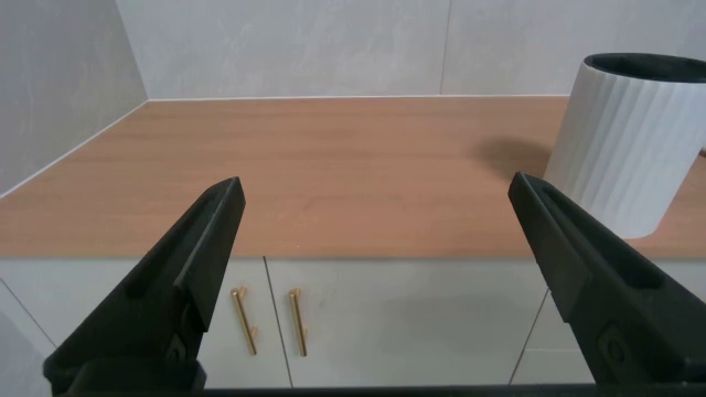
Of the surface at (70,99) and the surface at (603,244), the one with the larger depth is the surface at (70,99).
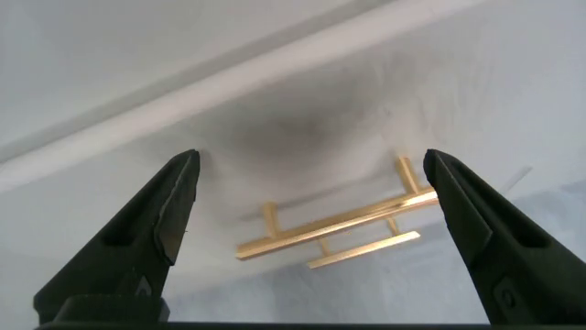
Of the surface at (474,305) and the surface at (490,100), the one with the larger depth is the surface at (474,305).
